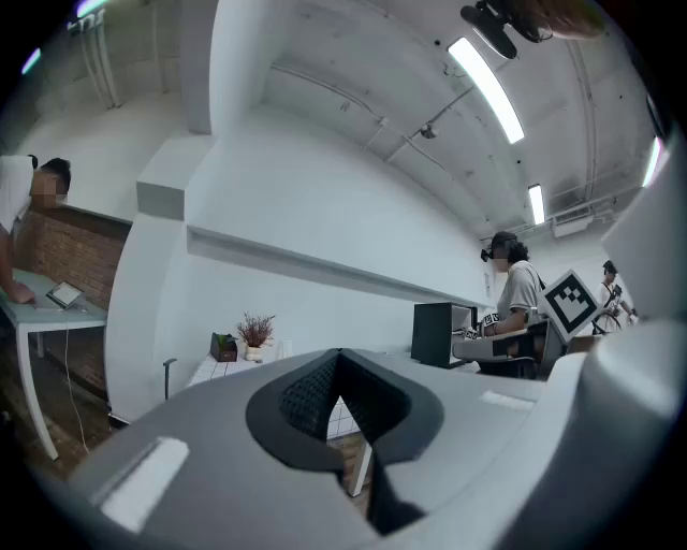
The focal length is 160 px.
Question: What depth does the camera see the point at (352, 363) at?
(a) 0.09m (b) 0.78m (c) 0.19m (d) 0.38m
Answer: a

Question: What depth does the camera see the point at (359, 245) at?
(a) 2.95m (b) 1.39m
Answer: b

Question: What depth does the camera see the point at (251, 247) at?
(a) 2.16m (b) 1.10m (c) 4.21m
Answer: b

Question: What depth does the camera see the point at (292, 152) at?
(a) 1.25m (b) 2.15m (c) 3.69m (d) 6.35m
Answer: a

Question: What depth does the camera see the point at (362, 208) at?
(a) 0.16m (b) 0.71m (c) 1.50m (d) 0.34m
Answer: c

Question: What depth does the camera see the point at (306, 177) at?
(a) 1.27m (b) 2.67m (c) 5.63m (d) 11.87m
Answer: a

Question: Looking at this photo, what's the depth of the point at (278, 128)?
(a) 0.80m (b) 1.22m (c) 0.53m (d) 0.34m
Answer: b

